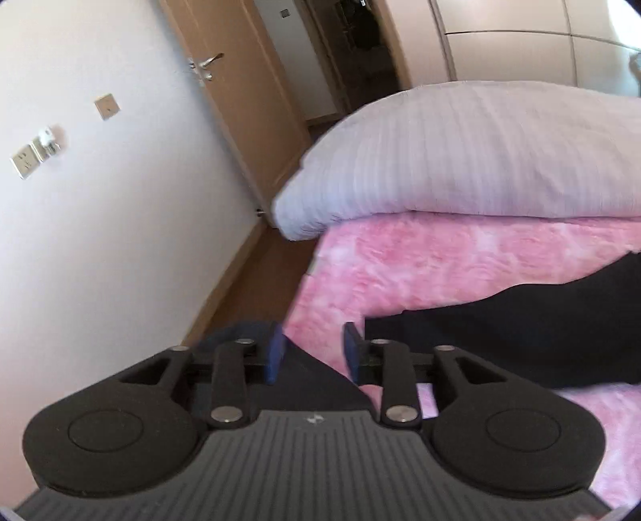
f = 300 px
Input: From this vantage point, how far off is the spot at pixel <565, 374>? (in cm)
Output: About 24.0 cm.
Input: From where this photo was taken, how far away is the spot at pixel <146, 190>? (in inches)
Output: It's about 37.7 in away.
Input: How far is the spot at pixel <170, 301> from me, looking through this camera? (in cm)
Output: I'd say 105.3 cm.
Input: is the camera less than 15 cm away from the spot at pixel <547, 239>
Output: no
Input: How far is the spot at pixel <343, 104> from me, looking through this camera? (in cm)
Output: Approximately 252.8 cm.
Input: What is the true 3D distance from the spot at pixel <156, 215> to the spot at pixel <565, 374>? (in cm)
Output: 122.2 cm or so.
